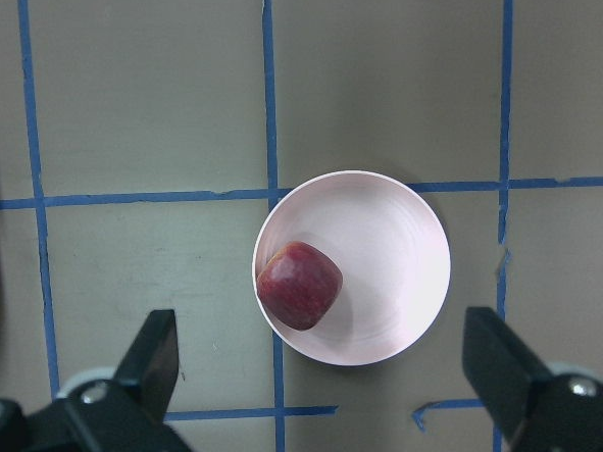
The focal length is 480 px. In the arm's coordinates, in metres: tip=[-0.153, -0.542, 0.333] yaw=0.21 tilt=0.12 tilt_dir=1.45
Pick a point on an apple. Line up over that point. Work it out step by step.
Apple: at (300, 281)
Going straight down, the gripper lands at: (291, 215)
Error right in the picture ≈ 0.005 m
Error up in the picture ≈ -0.051 m
Picture right, in the arm's axes = (cos(yaw), sin(yaw)) = (cos(0.21), sin(0.21)) = (0.978, 0.208)
Picture up, in the arm's axes = (-sin(yaw), cos(yaw)) = (-0.208, 0.978)
Move = error right · picture right + error up · picture up = 0.005 · (0.978, 0.208) + (-0.051) · (-0.208, 0.978) = (0.015, -0.049) m
New position = tip + move = (-0.153, -0.542) + (0.015, -0.049) = (-0.138, -0.591) m
Distance to move = √(0.015² + (-0.049)²) = 0.051 m
Lined up to begin with (within 0.02 m)? 0.051 ≥ 0.02, so no
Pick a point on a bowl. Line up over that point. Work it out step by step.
Bowl: at (380, 232)
Going straight down, the gripper lands at: (291, 215)
Error right in the picture ≈ 0.092 m
Error up in the picture ≈ -0.021 m
Picture right, in the arm's axes = (cos(yaw), sin(yaw)) = (cos(0.21), sin(0.21)) = (0.978, 0.208)
Picture up, in the arm's axes = (-sin(yaw), cos(yaw)) = (-0.208, 0.978)
Move = error right · picture right + error up · picture up = 0.092 · (0.978, 0.208) + (-0.021) · (-0.208, 0.978) = (0.094, -0.001) m
New position = tip + move = (-0.153, -0.542) + (0.094, -0.001) = (-0.059, -0.543) m
Distance to move = √(0.094² + (-0.001)²) = 0.094 m
Lined up to begin with (within 0.02 m)? 0.094 ≥ 0.02, so no
